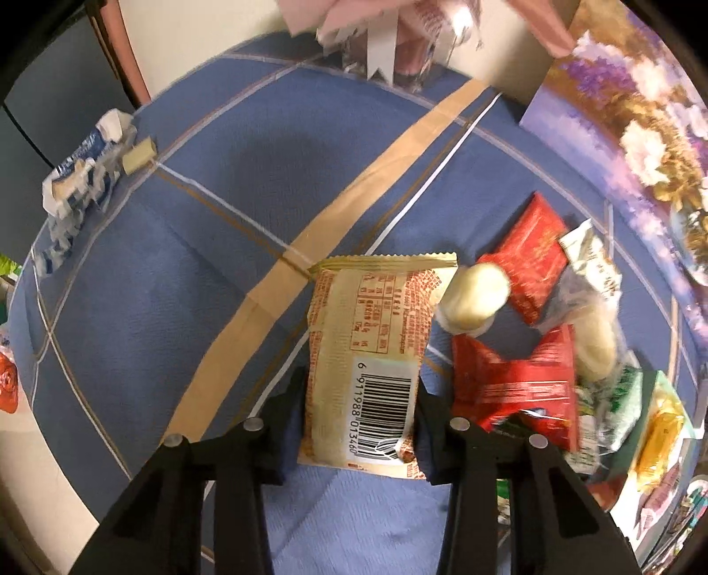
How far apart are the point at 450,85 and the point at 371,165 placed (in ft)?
0.685

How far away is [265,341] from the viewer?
153 millimetres

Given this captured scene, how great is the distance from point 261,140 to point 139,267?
0.150 meters

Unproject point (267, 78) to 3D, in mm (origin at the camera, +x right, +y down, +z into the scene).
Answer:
(-107, -281, 238)

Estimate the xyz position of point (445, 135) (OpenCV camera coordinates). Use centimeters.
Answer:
(8.8, -16.0, 21.1)

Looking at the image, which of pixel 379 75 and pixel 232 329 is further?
pixel 379 75

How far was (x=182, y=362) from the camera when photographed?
0.147 metres

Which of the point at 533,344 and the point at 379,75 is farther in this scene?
the point at 379,75

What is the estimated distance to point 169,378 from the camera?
143mm

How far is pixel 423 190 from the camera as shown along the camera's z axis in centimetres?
18.9

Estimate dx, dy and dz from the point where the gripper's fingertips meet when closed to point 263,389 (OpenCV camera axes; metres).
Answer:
(-0.052, 0.015, 0.015)

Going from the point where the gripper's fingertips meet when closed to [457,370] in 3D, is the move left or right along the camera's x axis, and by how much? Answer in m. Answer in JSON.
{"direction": "right", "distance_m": 0.061}

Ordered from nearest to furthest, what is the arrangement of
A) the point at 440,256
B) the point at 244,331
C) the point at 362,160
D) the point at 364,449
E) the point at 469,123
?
1. the point at 364,449
2. the point at 440,256
3. the point at 244,331
4. the point at 362,160
5. the point at 469,123

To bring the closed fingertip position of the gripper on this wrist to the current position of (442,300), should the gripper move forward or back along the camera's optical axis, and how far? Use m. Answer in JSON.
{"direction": "forward", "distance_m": 0.029}

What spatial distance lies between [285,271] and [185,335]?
79mm

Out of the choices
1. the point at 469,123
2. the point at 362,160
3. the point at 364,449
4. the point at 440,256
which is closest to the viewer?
the point at 364,449

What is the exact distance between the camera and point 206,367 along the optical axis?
5.79 inches

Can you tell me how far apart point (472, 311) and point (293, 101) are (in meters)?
0.260

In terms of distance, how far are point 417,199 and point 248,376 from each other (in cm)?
16.6

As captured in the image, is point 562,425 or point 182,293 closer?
point 562,425

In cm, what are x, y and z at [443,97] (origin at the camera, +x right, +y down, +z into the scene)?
(10.4, -23.7, 23.4)

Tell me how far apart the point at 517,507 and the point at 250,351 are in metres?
0.151

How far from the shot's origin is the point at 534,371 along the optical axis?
0.102 meters

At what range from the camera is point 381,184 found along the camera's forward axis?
0.618 ft

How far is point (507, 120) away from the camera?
9.12 inches

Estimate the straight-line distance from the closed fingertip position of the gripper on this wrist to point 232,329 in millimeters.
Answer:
80

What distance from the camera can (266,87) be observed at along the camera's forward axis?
0.230m
